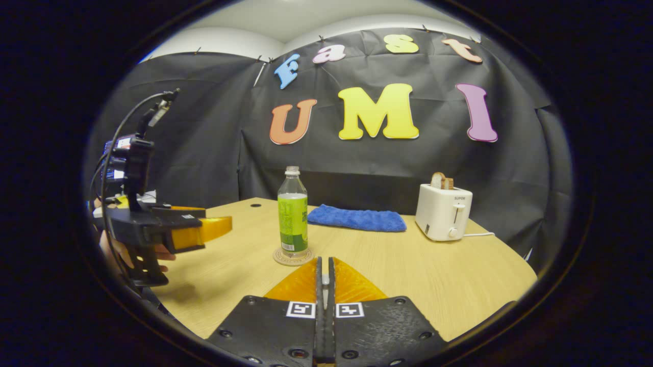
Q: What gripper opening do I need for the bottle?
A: 0.054 meters
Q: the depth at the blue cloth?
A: 0.552 meters
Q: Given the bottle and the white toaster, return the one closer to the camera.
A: The bottle
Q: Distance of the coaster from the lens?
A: 0.305 meters
